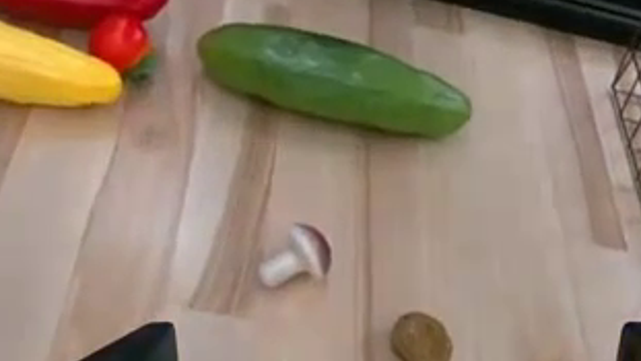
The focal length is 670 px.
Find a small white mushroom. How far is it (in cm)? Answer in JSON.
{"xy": [306, 258], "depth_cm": 33.2}
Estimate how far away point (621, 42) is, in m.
0.53
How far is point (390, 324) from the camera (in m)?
0.34
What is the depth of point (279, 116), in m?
0.40
